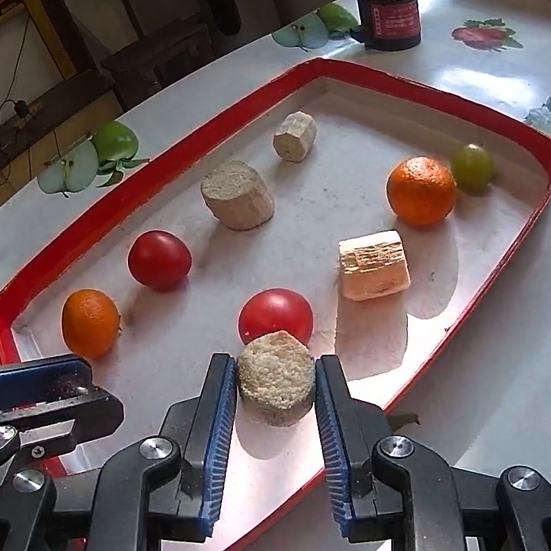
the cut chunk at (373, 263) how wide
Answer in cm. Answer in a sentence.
Measured across, the cut chunk at (373, 263) comes to 3.0 cm.

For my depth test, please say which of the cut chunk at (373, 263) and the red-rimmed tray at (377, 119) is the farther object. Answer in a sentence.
Of the cut chunk at (373, 263) and the red-rimmed tray at (377, 119), the camera is farther from the red-rimmed tray.

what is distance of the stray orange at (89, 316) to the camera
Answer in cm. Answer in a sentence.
Looking through the camera, the stray orange at (89, 316) is about 19.5 cm away.

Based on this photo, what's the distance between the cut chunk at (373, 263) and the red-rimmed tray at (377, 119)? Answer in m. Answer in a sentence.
From the cut chunk at (373, 263) to the red-rimmed tray at (377, 119) it is 0.145 m.

